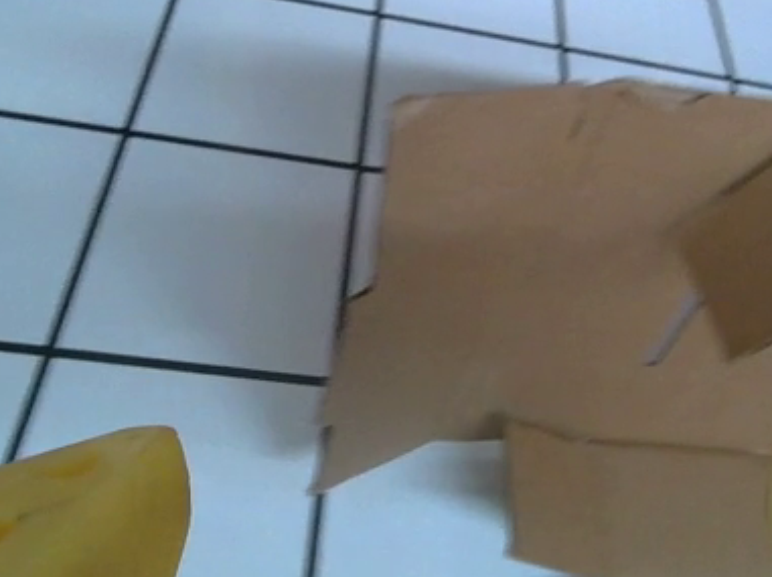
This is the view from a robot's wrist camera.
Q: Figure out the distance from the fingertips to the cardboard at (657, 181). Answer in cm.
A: 12.0 centimetres
